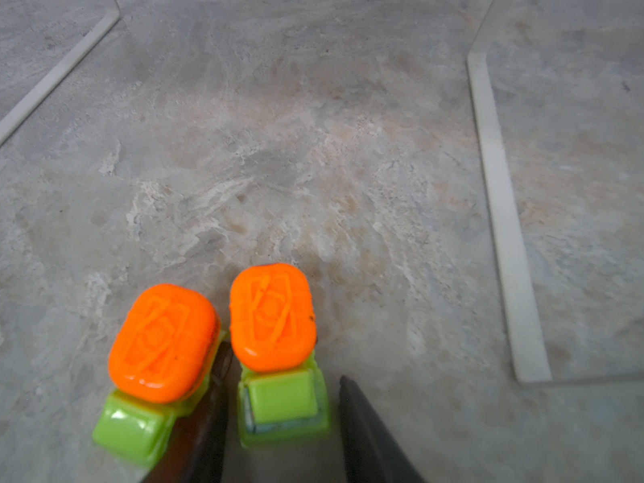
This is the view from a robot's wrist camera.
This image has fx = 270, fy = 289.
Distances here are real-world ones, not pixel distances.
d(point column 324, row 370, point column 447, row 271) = 6.9 centimeters
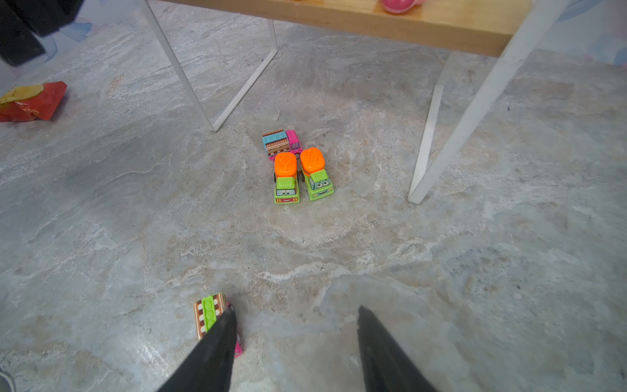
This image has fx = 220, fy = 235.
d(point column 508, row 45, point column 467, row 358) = 21.6 centimeters
